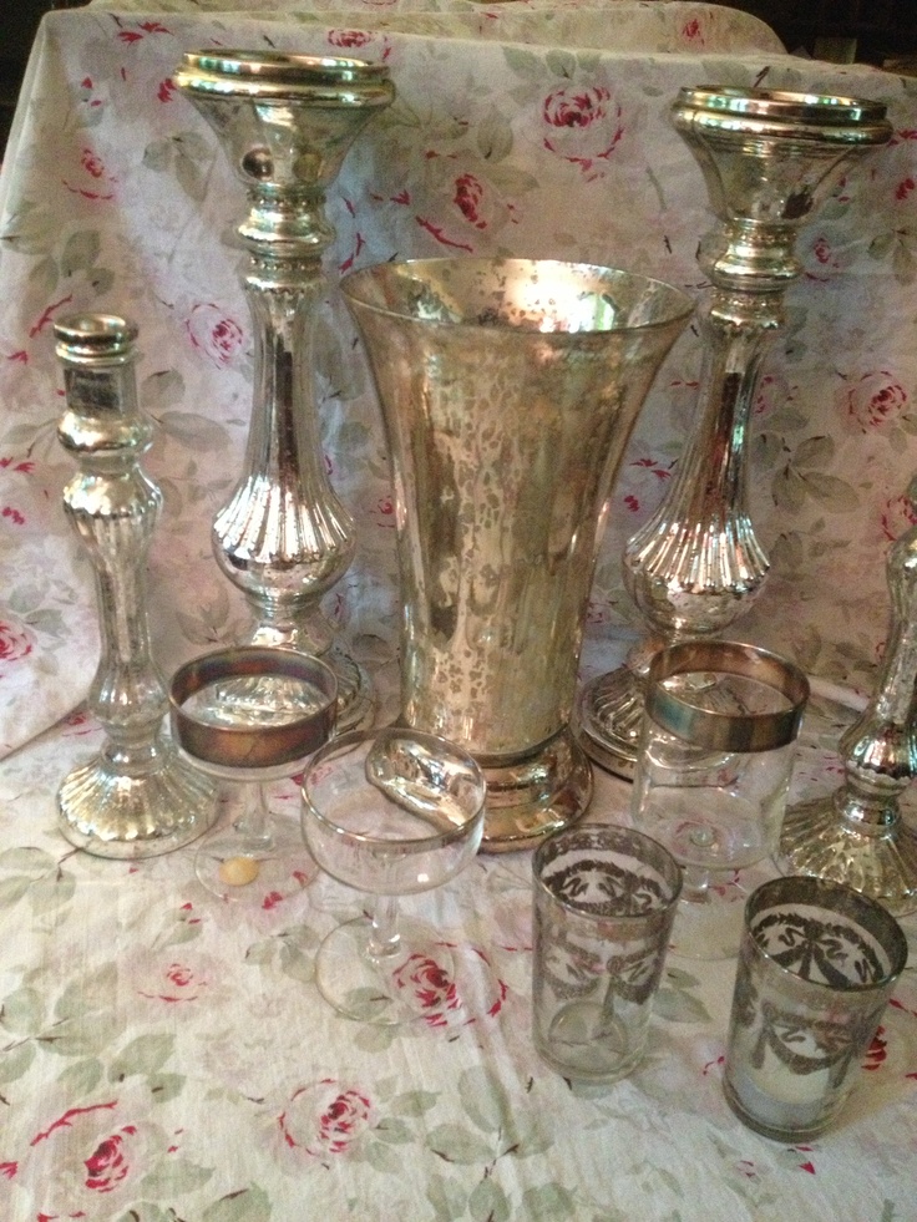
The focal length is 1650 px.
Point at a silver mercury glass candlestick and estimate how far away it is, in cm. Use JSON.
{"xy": [736, 326], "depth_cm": 87.7}
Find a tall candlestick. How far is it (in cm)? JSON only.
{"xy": [284, 300], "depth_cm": 87.6}
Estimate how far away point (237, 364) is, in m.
0.971
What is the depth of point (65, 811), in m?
0.885
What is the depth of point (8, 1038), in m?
0.760
